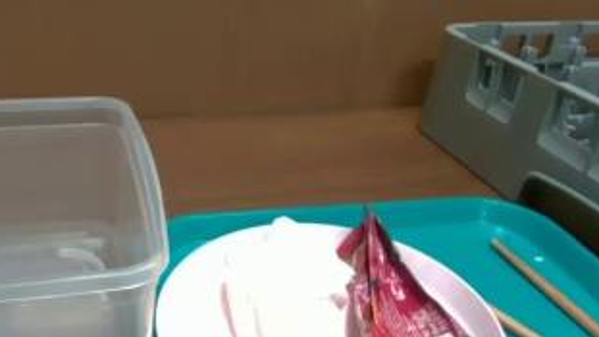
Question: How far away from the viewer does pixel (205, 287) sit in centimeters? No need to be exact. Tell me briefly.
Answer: 36 cm or so.

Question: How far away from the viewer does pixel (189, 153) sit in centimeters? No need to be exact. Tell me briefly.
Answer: 56 cm or so.

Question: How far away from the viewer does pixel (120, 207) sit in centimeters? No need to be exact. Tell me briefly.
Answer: 37 cm or so.

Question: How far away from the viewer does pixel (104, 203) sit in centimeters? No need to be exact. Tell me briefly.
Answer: 39 cm or so.

